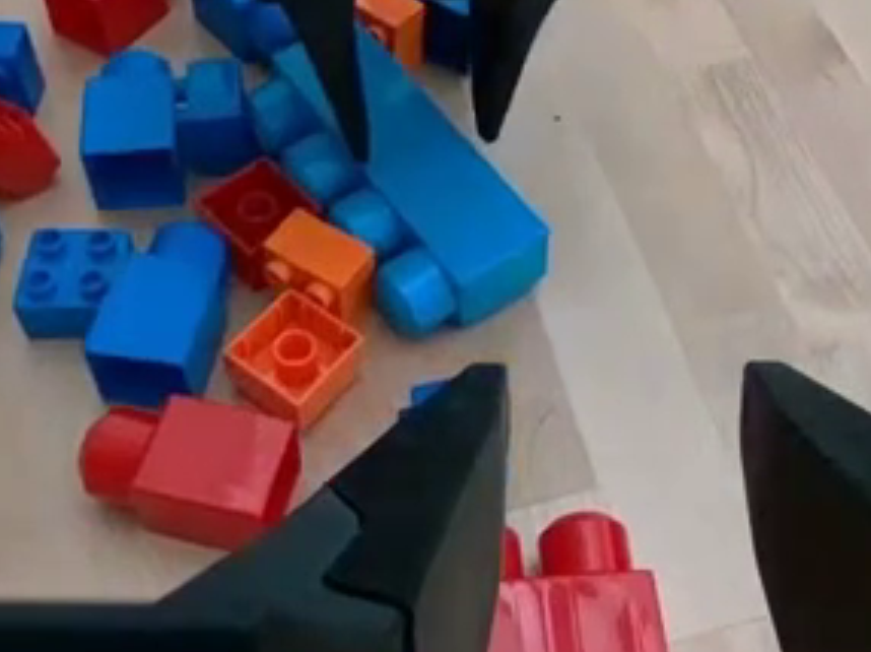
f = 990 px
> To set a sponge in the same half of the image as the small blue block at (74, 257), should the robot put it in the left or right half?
Left
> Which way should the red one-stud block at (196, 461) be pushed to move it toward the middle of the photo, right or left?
Right
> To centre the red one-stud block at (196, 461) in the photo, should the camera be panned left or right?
Left
